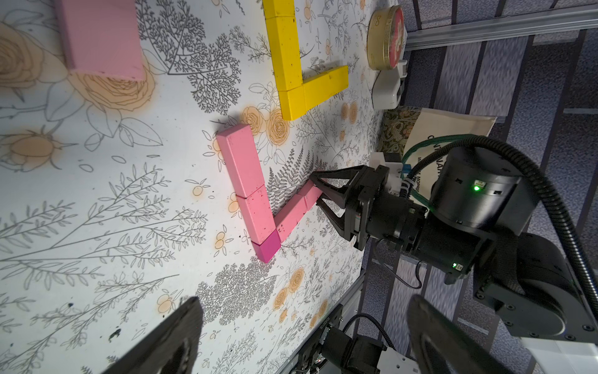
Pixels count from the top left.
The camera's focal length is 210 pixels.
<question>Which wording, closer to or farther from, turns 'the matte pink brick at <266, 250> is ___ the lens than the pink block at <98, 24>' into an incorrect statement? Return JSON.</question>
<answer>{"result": "closer to"}</answer>
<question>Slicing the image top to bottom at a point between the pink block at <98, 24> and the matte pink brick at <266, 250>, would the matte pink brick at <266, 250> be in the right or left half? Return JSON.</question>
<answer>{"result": "right"}</answer>
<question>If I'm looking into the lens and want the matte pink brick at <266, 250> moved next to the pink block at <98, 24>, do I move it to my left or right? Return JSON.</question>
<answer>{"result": "right"}</answer>
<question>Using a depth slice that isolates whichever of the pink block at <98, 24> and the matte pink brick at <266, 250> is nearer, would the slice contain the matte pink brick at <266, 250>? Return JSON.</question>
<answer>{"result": "no"}</answer>
